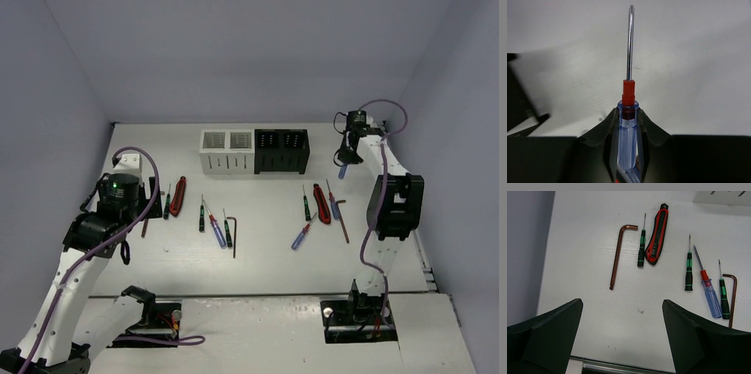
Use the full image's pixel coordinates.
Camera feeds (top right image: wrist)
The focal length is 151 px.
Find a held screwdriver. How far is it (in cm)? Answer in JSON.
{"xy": [628, 95], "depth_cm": 14.1}
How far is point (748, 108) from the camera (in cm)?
24.5
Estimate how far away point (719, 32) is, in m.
0.218
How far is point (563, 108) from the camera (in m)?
0.243
